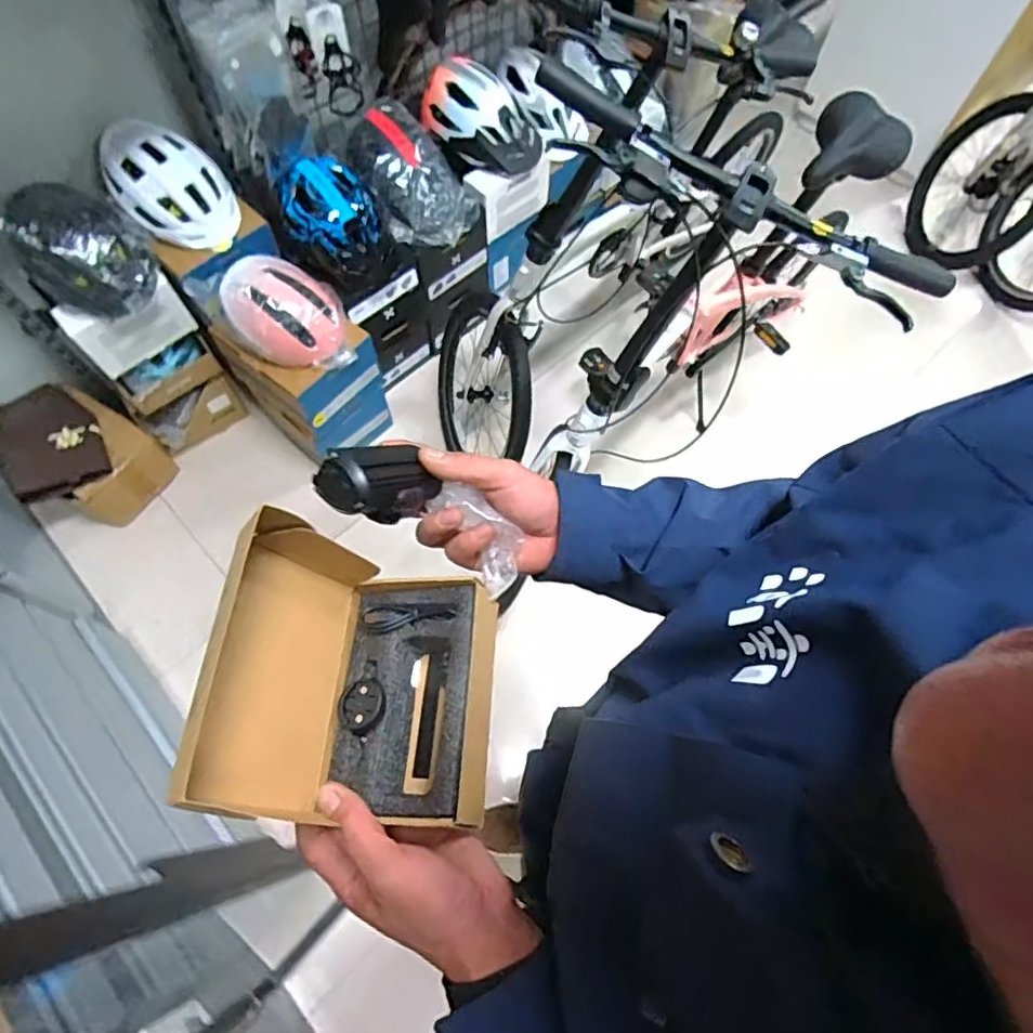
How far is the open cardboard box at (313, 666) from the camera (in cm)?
41.4
